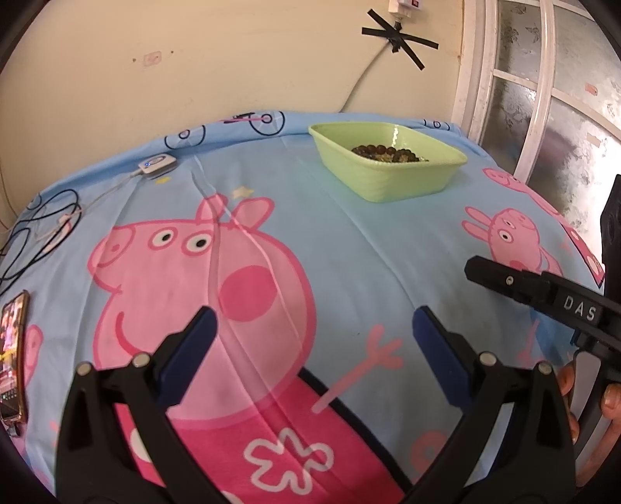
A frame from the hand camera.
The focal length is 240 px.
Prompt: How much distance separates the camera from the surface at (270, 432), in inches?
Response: The camera is separated from the surface at (270, 432) by 3.8in.

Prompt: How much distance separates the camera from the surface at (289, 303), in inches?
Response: The camera is separated from the surface at (289, 303) by 6.2in.

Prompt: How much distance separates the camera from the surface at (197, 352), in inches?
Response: The camera is separated from the surface at (197, 352) by 3.2in.

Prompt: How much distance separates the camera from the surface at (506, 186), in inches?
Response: The camera is separated from the surface at (506, 186) by 12.7in.

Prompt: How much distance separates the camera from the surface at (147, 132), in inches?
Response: The camera is separated from the surface at (147, 132) by 13.5in.

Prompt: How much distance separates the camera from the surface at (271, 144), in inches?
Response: The camera is separated from the surface at (271, 144) by 15.3in.

